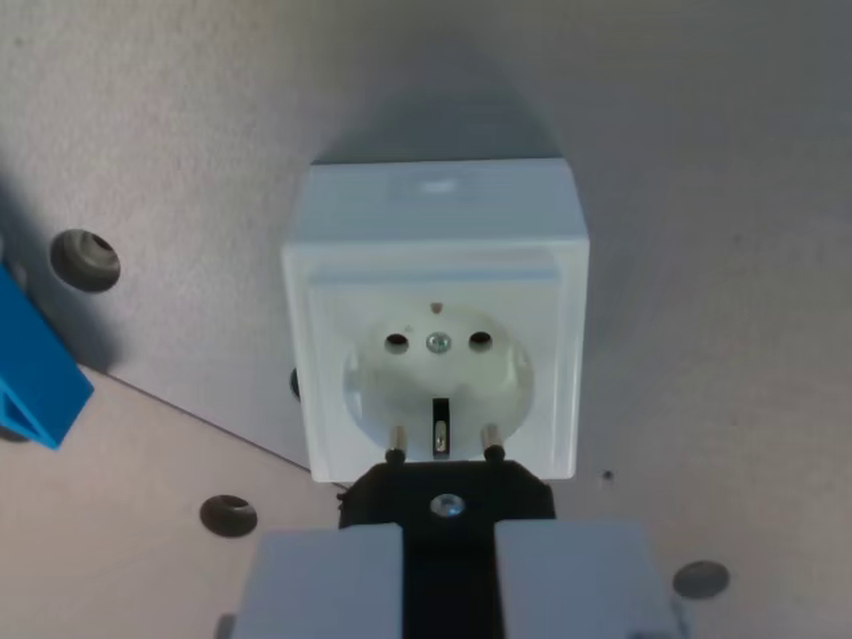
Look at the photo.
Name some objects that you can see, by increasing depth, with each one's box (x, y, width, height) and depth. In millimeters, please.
white power socket: [282, 158, 306, 324], 160 mm
blue plastic part: [0, 266, 93, 183], 205 mm

